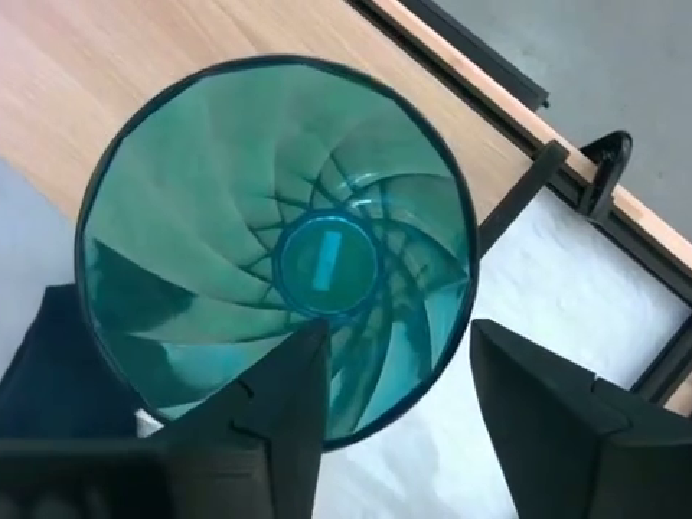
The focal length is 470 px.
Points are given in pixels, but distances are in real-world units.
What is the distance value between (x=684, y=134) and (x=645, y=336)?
1.151 metres

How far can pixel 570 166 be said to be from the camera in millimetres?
405

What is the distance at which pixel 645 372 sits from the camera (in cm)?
40.0

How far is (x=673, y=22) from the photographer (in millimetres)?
1257

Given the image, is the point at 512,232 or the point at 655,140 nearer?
the point at 512,232

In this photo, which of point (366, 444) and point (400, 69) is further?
point (366, 444)

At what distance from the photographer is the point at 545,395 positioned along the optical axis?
2.85 inches

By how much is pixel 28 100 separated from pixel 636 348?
490mm

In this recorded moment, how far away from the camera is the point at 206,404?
0.218 feet

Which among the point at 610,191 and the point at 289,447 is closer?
the point at 289,447

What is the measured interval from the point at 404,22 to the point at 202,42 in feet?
0.686

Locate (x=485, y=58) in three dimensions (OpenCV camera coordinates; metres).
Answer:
(0.237, -0.342, 0.785)

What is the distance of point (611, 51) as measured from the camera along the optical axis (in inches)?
49.64

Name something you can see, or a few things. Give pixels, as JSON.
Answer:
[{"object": "translucent teal mug", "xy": [277, 260]}]

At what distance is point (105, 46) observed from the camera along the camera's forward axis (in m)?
0.276

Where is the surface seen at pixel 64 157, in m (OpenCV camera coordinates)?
(-0.160, -0.058, 0.273)

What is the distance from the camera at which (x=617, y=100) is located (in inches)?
49.42

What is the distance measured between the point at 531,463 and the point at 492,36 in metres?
1.413
